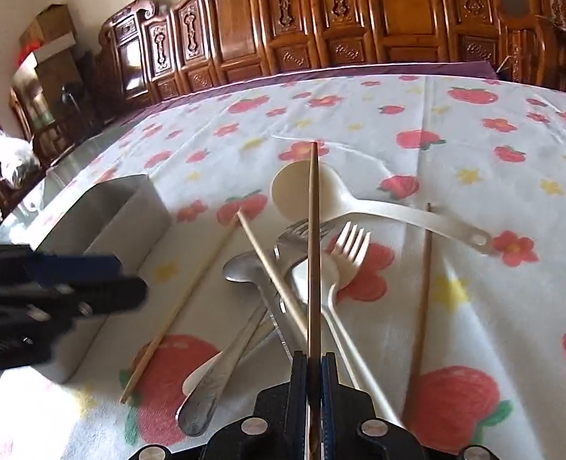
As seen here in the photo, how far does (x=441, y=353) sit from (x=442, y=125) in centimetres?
28.7

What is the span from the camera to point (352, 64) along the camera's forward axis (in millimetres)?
1104

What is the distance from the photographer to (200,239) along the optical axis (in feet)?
0.934

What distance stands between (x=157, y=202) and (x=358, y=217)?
188 mm

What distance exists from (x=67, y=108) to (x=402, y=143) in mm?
1952

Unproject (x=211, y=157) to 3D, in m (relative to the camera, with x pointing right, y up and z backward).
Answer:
(-0.094, 0.096, -0.417)

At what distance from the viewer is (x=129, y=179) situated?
0.323m

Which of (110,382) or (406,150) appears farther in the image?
(406,150)

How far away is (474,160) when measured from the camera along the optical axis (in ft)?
0.893

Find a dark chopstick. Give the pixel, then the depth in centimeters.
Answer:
(313, 264), 14.4 centimeters

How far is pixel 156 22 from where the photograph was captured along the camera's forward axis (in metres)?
1.355

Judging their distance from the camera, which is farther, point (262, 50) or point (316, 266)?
point (262, 50)

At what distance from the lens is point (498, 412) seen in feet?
0.372

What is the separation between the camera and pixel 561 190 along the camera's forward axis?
212mm

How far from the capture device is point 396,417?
12.8 centimetres

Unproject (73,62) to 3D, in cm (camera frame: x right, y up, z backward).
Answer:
(-135.6, 113.5, -158.9)

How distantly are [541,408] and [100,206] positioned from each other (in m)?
0.439
